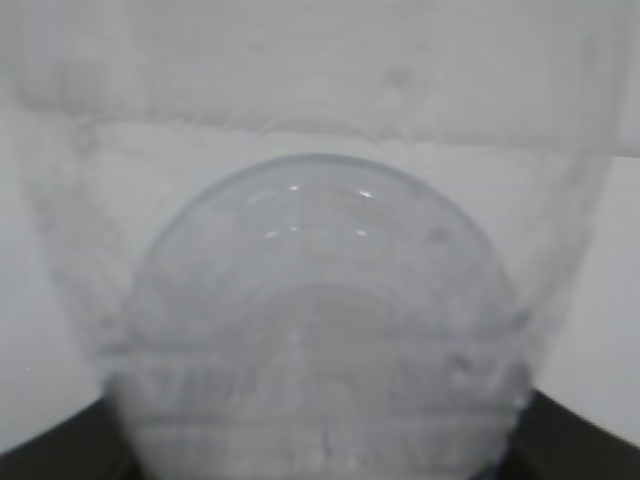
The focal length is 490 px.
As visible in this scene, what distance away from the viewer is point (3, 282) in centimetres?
27.9

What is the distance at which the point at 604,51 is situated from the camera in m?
0.343

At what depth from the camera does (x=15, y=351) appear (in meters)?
0.242

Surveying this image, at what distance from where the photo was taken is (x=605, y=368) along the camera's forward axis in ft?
0.748

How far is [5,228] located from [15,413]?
0.145 meters

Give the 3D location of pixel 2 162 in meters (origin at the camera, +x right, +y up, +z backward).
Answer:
(-0.224, 0.041, -0.346)

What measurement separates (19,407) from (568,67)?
0.384 metres

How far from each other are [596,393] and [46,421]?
239 mm

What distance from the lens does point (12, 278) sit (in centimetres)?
28.1

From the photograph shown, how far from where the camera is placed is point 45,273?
0.930ft

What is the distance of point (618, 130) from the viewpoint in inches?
14.37

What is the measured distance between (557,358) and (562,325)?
0.022 meters

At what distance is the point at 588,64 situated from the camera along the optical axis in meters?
0.347

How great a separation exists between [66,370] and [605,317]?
0.871ft

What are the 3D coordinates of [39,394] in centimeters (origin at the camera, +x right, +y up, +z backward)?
(-12.7, -7.8, -22.3)

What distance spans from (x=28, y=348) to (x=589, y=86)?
386mm

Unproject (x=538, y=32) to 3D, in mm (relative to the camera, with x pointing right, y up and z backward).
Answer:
(150, 131, -344)

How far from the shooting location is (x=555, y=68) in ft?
1.145
